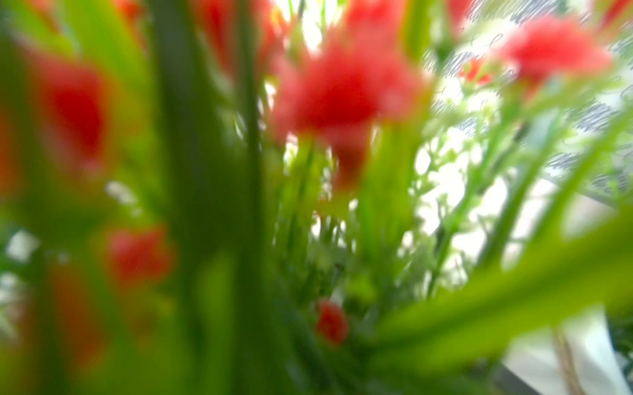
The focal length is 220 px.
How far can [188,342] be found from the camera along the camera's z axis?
0.080 m

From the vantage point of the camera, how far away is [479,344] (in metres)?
0.087

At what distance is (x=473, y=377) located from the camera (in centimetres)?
6.7

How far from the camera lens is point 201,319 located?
8.2 cm

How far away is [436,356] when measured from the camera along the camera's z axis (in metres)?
0.085

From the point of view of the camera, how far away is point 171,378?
7.7 cm

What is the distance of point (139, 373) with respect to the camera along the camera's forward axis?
0.061 metres

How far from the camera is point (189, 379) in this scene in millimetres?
76

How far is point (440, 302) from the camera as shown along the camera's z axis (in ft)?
0.328
